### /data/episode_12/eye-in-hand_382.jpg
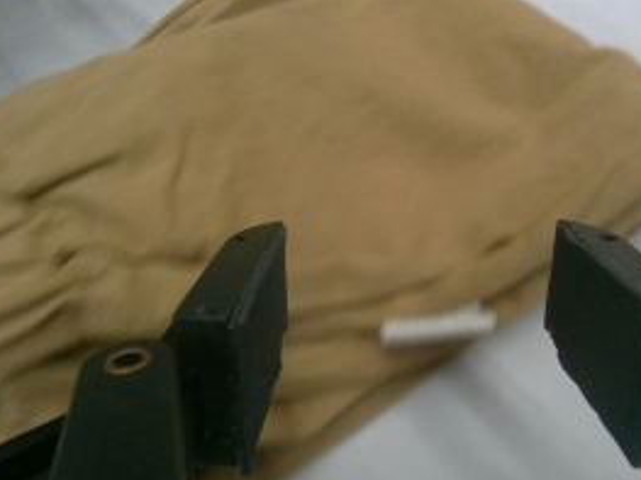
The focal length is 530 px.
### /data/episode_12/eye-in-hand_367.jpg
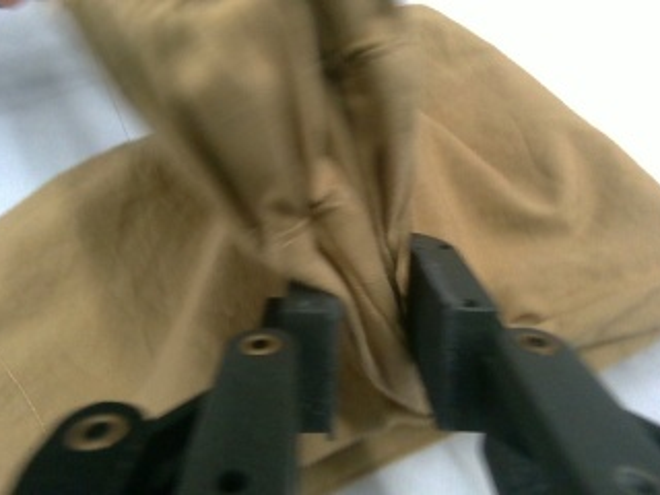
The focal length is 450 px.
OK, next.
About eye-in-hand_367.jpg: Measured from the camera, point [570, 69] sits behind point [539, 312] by 12.5 cm.
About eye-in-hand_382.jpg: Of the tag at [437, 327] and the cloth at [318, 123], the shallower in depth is the tag.
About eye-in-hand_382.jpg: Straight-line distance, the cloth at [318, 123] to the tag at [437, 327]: 8.4 cm.
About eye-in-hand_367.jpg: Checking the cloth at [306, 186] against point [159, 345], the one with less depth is the cloth at [306, 186].
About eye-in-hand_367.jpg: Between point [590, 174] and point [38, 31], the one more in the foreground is point [590, 174].
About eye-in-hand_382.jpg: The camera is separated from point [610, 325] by 7.6 cm.
